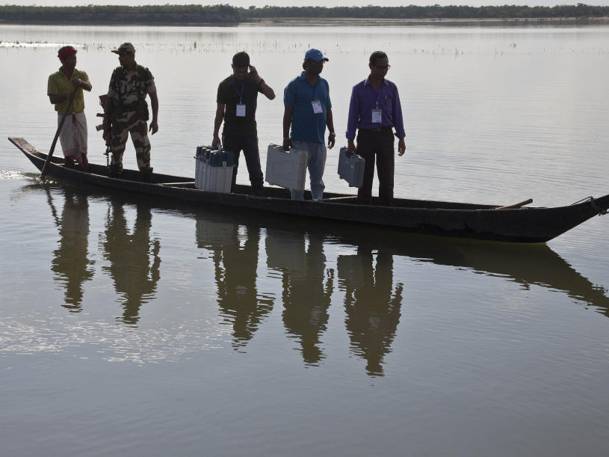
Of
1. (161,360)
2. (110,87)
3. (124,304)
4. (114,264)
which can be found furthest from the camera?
(110,87)

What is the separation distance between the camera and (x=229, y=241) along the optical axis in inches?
342

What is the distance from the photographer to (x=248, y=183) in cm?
1169

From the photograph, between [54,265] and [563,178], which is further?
[563,178]

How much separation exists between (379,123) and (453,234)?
1.38 metres

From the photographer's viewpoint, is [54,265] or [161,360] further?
[54,265]

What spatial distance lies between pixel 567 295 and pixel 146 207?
5461mm

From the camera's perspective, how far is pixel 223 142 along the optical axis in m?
9.39

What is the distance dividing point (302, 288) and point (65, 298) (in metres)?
2.00

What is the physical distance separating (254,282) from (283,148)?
1.98 m

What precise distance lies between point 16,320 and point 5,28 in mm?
79757

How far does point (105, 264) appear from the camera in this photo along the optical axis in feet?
25.2

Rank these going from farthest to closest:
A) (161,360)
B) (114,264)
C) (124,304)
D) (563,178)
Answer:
(563,178)
(114,264)
(124,304)
(161,360)

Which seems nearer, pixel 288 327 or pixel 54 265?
pixel 288 327

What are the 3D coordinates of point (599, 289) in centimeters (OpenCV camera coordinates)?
(257, 53, 712)

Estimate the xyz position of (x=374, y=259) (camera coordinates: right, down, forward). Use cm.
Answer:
(69, 31, 806)

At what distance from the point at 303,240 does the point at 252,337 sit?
306cm

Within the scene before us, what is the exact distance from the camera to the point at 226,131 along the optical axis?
364 inches

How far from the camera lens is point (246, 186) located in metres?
10.3

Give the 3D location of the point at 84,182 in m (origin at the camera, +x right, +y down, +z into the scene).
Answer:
(-3.03, -0.63, 11.15)

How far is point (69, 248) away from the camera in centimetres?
823

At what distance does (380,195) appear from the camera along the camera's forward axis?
8.95m

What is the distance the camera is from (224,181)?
31.6 feet
